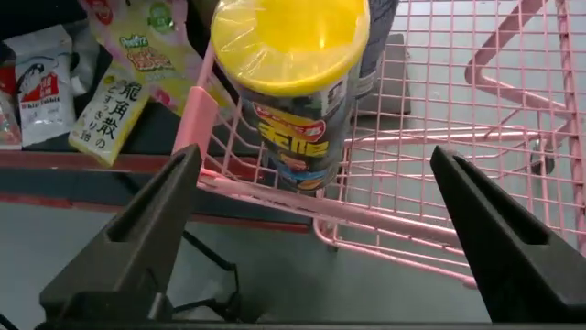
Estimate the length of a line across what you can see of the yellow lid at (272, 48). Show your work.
True span ≈ 6.4 cm
Edge pixels: (214, 48), (363, 48)
Span in the image = 363 - 214 = 149 px
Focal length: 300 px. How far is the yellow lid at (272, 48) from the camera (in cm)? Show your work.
Distance = focal length · true span / span in the image = 300 · 6.4 / 149 = 12.9 cm
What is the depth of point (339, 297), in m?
0.846
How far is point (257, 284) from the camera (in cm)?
90.8
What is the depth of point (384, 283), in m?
0.826
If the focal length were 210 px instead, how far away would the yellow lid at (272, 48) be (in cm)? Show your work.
Distance = focal length · true span / span in the image = 210 · 6.4 / 149 = 9.0 cm
